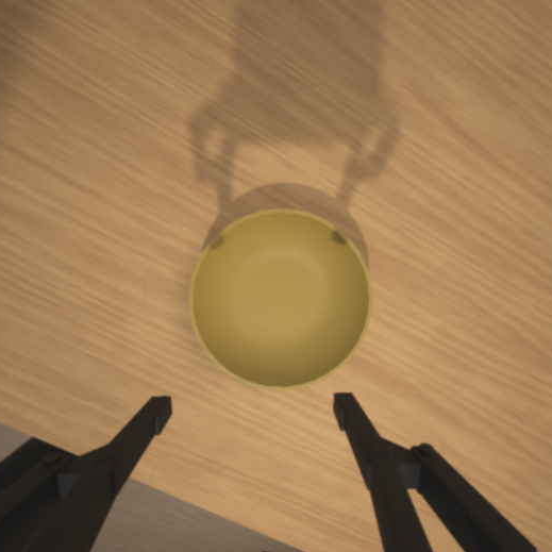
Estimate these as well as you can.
The arm's lateral step to align the jaws with the bowl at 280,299 is 16 millimeters to the right.
Lining up the fingers on the spot at 458,466 means moving them 200 millimeters to the right and 152 millimeters down.
Along the tool axis, the bowl sits beyond the tool tip by 132 millimeters.
